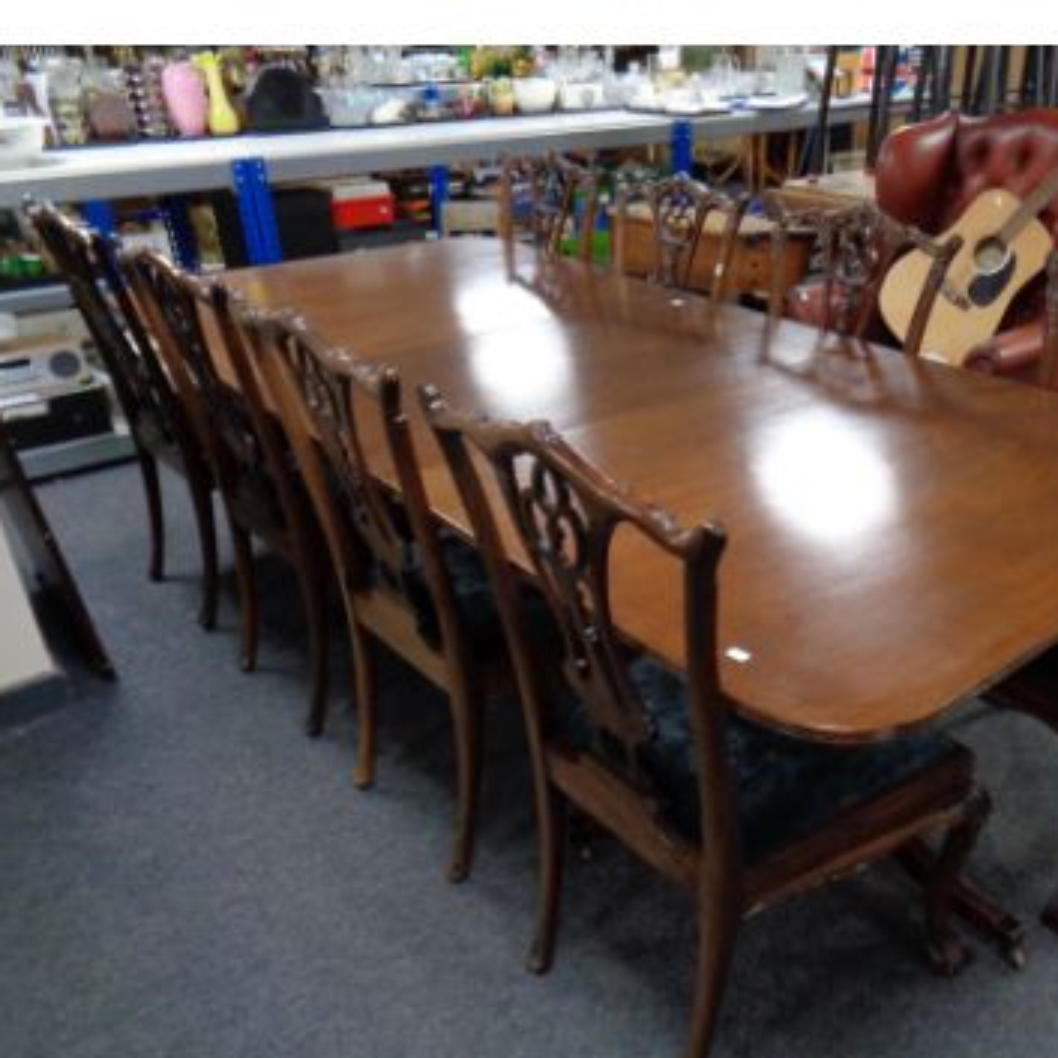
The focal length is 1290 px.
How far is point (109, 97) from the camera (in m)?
3.911
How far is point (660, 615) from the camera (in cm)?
160.3
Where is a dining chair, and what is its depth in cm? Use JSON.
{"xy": [681, 720], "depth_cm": 189.1}
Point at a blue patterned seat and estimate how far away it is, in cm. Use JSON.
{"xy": [765, 768], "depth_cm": 179.9}
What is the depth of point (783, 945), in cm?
212.8
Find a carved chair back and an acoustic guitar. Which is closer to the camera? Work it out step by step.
Carved chair back: at (579, 600), depth ≈ 159.8 cm
Acoustic guitar: at (1002, 241), depth ≈ 336.5 cm
Compare the depths: 159.8 < 336.5
Answer: carved chair back
